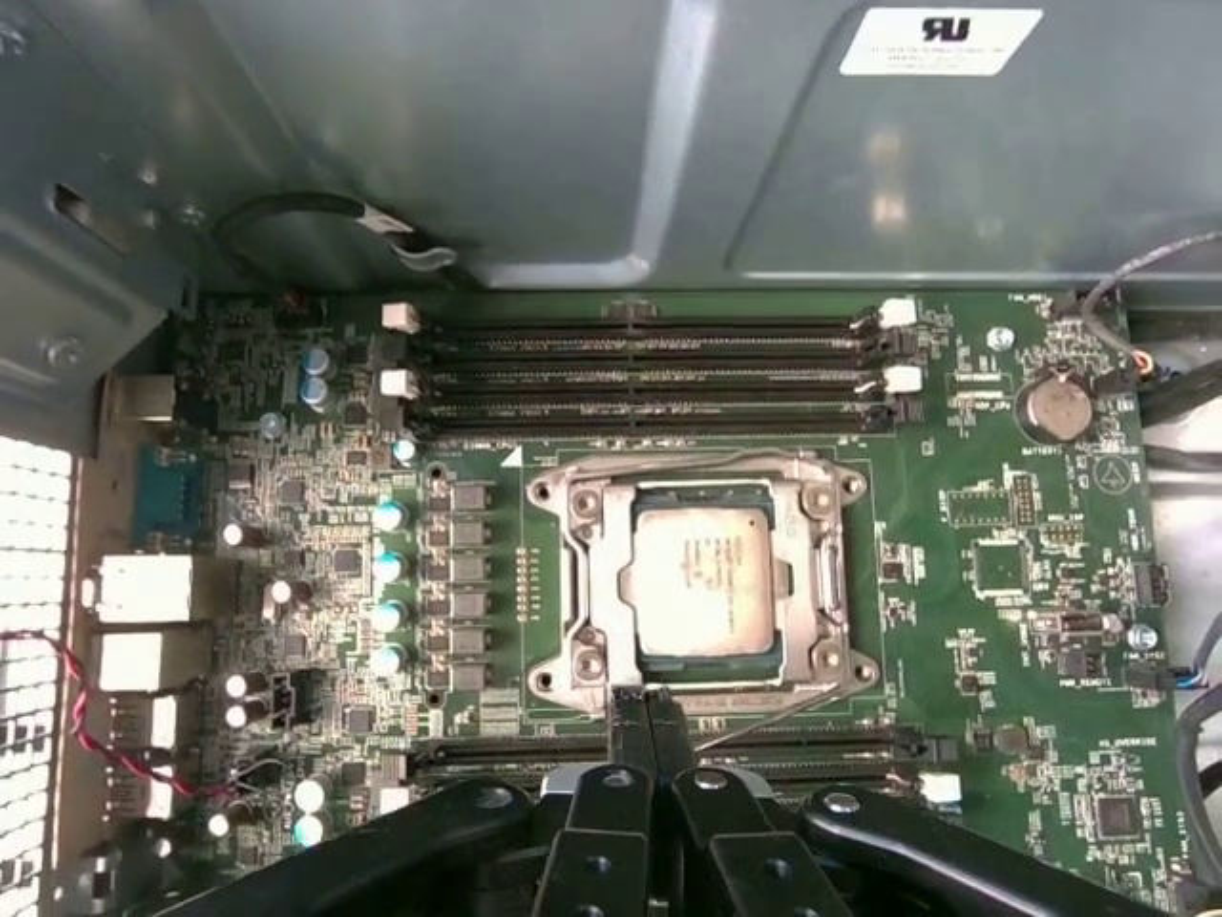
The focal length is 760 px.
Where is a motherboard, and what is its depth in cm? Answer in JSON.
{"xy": [842, 516], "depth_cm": 23.4}
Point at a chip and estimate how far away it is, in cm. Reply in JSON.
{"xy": [1117, 812], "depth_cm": 22.5}
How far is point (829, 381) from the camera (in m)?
0.237
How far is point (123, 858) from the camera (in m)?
0.199
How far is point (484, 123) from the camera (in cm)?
16.3
